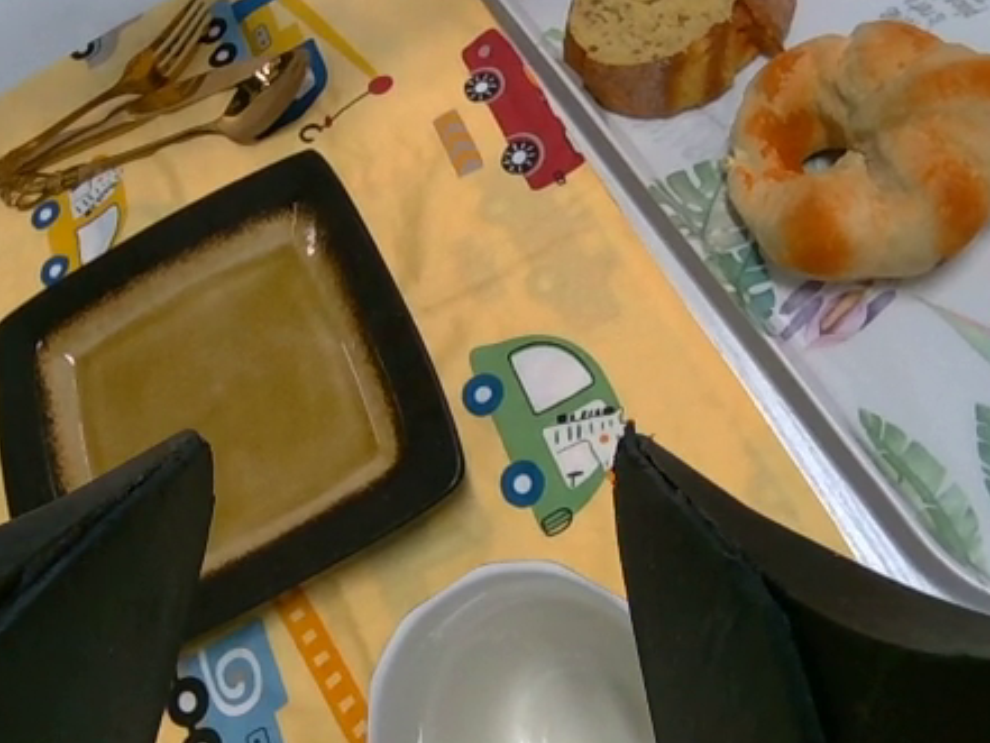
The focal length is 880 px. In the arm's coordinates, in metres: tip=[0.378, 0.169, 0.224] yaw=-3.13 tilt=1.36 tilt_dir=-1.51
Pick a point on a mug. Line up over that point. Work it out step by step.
Mug: at (510, 735)
Spot straight below the gripper: (512, 577)
Error right in the image ≈ -0.005 m
Error up in the image ≈ -0.038 m
Image right, in the arm's axes = (cos(yaw), sin(yaw)) = (cos(-3.13), sin(-3.13)) = (-1.000, -0.012)
Image up, in the arm's axes = (-sin(yaw), cos(yaw)) = (0.012, -1.000)
Move = error right × image right + error up × image up = -0.005 × (-1.000, -0.012) + (-0.038) × (0.012, -1.000) = (0.005, 0.038) m
New position = tip + move = (0.378, 0.169) + (0.005, 0.038) = (0.383, 0.207) m
Distance to move = √(0.005² + 0.038²) = 0.038 m
Lined up already (within 0.02 m)? 0.038 ≥ 0.02, so no
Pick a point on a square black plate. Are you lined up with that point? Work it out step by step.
Square black plate: at (427, 468)
Spot straight below the gripper: (512, 577)
Error right in the image ≈ -0.048 m
Error up in the image ≈ 0.064 m
Image right, in the arm's axes = (cos(yaw), sin(yaw)) = (cos(-3.13), sin(-3.13)) = (-1.000, -0.012)
Image up, in the arm's axes = (-sin(yaw), cos(yaw)) = (0.012, -1.000)
Move = error right × image right + error up × image up = -0.048 × (-1.000, -0.012) + 0.064 × (0.012, -1.000) = (0.049, -0.063) m
New position = tip + move = (0.378, 0.169) + (0.049, -0.063) = (0.427, 0.106) m
Distance to move = √(0.049² + (-0.063)²) = 0.080 m
Lined up (within 0.02 m)? 0.080 ≥ 0.02, so no
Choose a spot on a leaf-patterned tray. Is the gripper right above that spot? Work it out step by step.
Leaf-patterned tray: at (984, 398)
Spot straight below the gripper: (512, 577)
Error right in the image ≈ 0.160 m
Error up in the image ≈ 0.078 m
Image right, in the arm's axes = (cos(yaw), sin(yaw)) = (cos(-3.13), sin(-3.13)) = (-1.000, -0.012)
Image up, in the arm's axes = (-sin(yaw), cos(yaw)) = (0.012, -1.000)
Move = error right × image right + error up × image up = 0.160 × (-1.000, -0.012) + 0.078 × (0.012, -1.000) = (-0.159, -0.080) m
New position = tip + move = (0.378, 0.169) + (-0.159, -0.080) = (0.219, 0.089) m
Distance to move = √((-0.159)² + (-0.080)²) = 0.178 m
Lined up (within 0.02 m)? 0.178 ≥ 0.02, so no
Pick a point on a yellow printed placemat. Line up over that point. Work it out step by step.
Yellow printed placemat: at (546, 310)
Spot straight below the gripper: (512, 577)
Error right in the image ≈ 0.000 m
Error up in the image ≈ 0.138 m
Image right, in the arm's axes = (cos(yaw), sin(yaw)) = (cos(-3.13), sin(-3.13)) = (-1.000, -0.012)
Image up, in the arm's axes = (-sin(yaw), cos(yaw)) = (0.012, -1.000)
Move = error right × image right + error up × image up = 0.000 × (-1.000, -0.012) + 0.138 × (0.012, -1.000) = (0.002, -0.138) m
New position = tip + move = (0.378, 0.169) + (0.002, -0.138) = (0.380, 0.031) m
Distance to move = √(0.002² + (-0.138)²) = 0.138 m
Lined up already (within 0.02 m)? 0.138 ≥ 0.02, so no
